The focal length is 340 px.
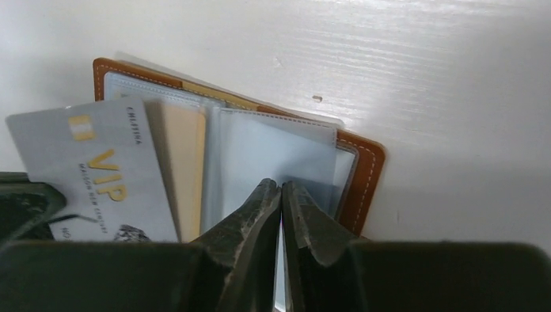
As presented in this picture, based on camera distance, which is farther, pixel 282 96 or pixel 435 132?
pixel 282 96

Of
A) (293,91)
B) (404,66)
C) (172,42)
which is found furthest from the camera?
(172,42)

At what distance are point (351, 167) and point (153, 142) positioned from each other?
9.7 centimetres

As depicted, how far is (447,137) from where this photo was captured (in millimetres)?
118

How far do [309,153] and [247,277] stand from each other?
0.258 ft

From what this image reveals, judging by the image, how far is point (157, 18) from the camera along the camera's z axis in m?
0.17

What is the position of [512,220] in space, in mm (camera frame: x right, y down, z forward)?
(82, 22, 115)

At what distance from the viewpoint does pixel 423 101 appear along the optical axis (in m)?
0.12

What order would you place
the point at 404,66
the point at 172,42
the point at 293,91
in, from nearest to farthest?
1. the point at 404,66
2. the point at 293,91
3. the point at 172,42

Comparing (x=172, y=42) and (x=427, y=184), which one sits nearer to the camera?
(x=427, y=184)

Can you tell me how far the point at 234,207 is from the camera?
0.17 m

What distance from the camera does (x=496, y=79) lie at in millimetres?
106

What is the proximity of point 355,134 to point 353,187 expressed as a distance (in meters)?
0.02

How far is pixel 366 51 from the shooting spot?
0.12 meters

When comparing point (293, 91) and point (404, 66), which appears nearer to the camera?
point (404, 66)

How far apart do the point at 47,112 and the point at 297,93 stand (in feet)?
0.35

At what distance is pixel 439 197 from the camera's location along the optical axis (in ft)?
0.41

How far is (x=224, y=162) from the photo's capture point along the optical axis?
16.8 centimetres

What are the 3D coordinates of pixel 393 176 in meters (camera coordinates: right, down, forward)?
(0.046, 0.008, 0.133)

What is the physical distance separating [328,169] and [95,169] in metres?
0.11

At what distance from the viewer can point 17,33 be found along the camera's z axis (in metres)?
0.24

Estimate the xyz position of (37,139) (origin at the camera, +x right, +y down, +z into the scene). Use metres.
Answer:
(-0.104, -0.007, 0.151)

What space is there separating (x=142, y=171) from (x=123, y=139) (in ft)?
0.06
